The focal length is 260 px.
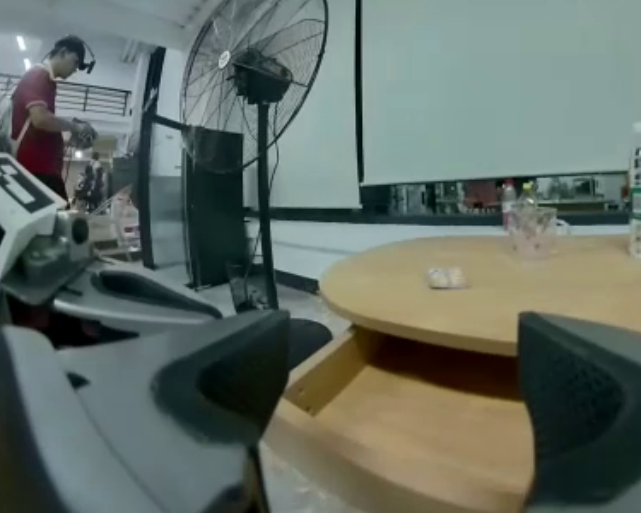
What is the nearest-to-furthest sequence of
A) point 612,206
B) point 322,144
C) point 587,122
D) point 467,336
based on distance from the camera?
point 467,336
point 587,122
point 612,206
point 322,144

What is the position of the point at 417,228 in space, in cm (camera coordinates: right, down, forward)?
(50.9, -13.7, 130.0)

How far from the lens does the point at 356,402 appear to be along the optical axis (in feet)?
0.938

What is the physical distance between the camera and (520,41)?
638 mm

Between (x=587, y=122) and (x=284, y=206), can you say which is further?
(x=284, y=206)

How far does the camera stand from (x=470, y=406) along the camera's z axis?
235 mm

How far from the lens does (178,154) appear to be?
1.524 metres

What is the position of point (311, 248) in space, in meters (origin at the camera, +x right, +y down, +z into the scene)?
(-0.049, -0.042, 1.523)

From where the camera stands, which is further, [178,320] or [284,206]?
[284,206]

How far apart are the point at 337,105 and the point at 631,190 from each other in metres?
1.515

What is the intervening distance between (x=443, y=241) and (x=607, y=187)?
101.5cm

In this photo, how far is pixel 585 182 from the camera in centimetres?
75.9

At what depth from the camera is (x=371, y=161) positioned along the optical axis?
4.341ft

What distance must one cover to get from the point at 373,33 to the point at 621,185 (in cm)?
159.0

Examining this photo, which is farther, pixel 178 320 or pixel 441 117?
pixel 441 117

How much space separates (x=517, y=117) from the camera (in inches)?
30.07

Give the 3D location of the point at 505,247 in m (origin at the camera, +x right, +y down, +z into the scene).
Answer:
(0.393, -0.003, 0.473)

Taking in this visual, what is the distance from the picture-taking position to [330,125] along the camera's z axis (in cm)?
147.7

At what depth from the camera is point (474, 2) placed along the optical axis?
0.703 m

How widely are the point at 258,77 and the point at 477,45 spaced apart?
3.260 ft

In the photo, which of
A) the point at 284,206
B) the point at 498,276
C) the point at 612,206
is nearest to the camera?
the point at 498,276

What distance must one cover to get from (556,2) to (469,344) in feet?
4.737

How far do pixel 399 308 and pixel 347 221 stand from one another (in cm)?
143.7
